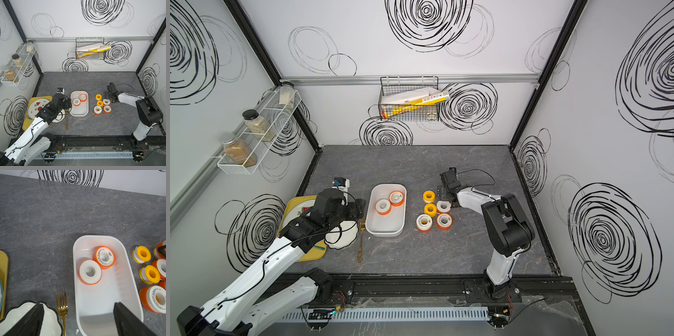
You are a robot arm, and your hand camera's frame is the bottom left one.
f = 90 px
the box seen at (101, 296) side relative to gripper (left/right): right
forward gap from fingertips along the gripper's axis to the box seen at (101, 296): 13.6 cm
